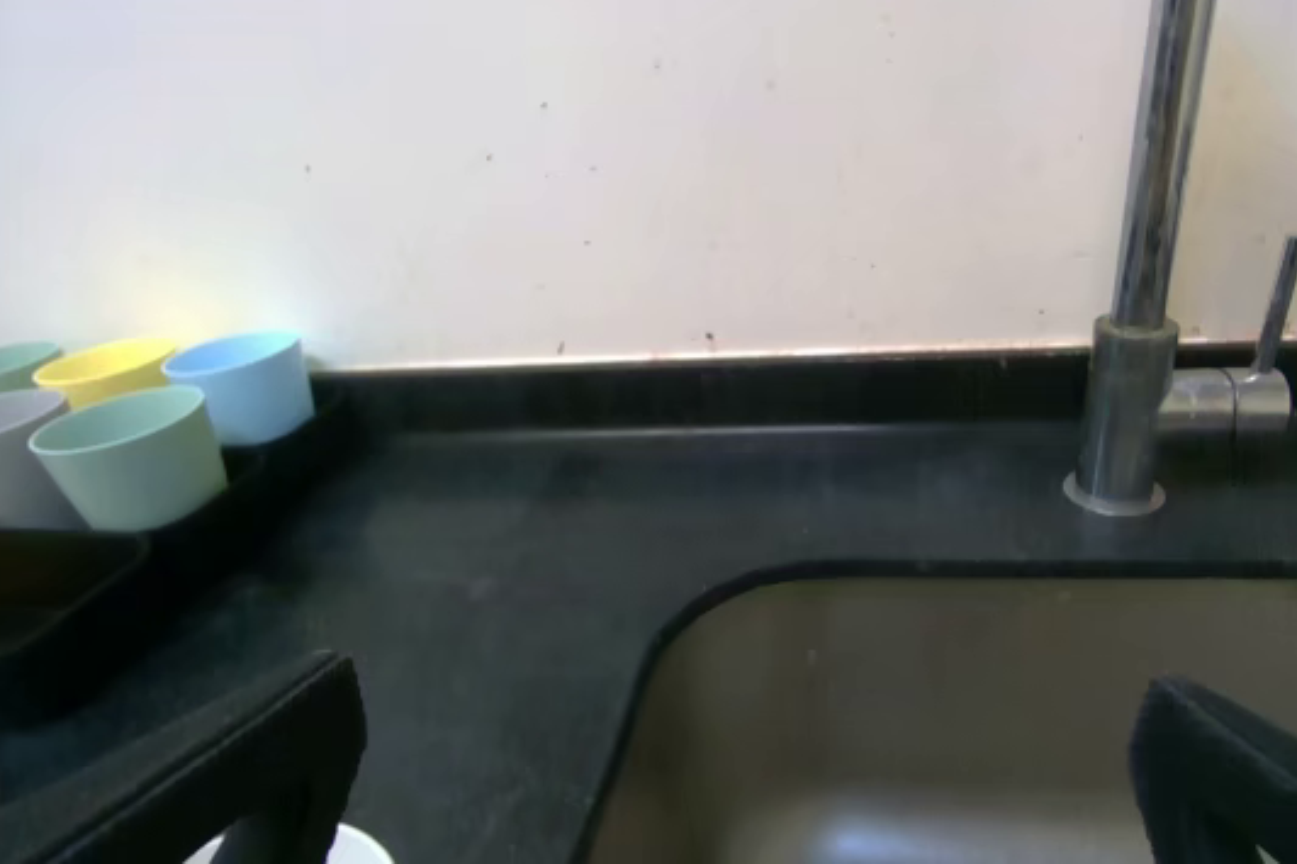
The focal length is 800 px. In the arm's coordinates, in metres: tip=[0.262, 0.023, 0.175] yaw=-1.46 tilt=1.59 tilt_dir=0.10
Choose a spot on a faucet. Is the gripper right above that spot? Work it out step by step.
Faucet: at (1152, 400)
Spot straight below the gripper: below the image
Error right in the image ≈ 0.171 m
Error up in the image ≈ 0.265 m
Image right, in the arm's axes = (cos(yaw), sin(yaw)) = (cos(-1.46), sin(-1.46)) = (0.111, -0.994)
Image up, in the arm's axes = (-sin(yaw), cos(yaw)) = (0.994, 0.111)
Move = error right * image right + error up * image up = 0.171 * (0.111, -0.994) + 0.265 * (0.994, 0.111) = (0.282, -0.141) m
Goal = tip + move = (0.262, 0.023) + (0.282, -0.141) = (0.544, -0.118) m
Distance to move = sqrt(0.282^2 + (-0.141)^2) = 0.315 m
Lined up (within 0.02 m)? 0.315 >= 0.02, so no
